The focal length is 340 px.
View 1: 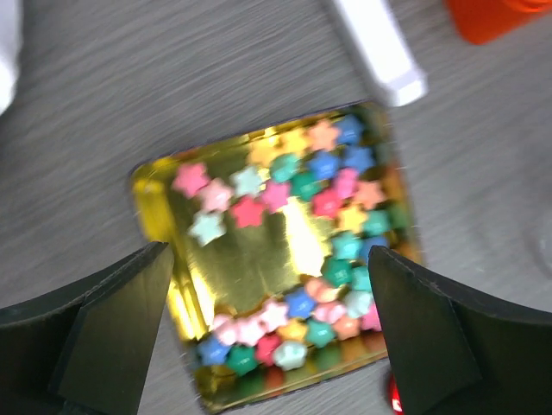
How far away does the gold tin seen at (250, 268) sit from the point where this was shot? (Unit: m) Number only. 0.254
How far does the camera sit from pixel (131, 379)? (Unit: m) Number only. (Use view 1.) 0.108
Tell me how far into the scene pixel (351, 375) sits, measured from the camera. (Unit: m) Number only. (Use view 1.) 0.280
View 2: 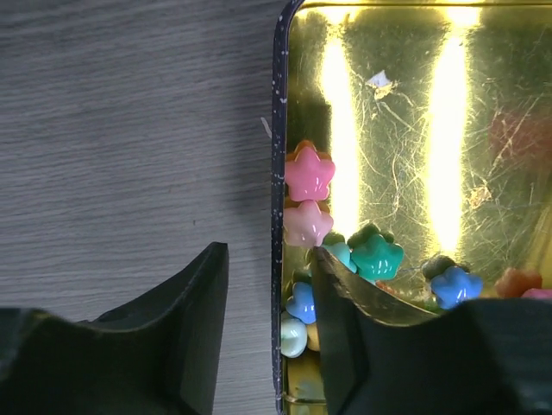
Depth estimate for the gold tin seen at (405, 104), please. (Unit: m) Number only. 0.143
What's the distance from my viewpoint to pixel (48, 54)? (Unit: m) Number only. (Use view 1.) 0.243
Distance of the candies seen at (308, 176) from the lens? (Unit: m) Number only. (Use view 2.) 0.143
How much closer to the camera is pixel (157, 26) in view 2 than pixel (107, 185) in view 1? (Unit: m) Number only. 0.116
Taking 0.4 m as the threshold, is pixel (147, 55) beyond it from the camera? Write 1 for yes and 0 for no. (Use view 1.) 0
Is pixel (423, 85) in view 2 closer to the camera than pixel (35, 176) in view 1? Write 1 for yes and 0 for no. 1
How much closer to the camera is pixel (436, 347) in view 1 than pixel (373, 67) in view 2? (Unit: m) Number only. 0.050
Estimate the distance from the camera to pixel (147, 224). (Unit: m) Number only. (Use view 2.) 0.172
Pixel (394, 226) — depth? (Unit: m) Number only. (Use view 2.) 0.165
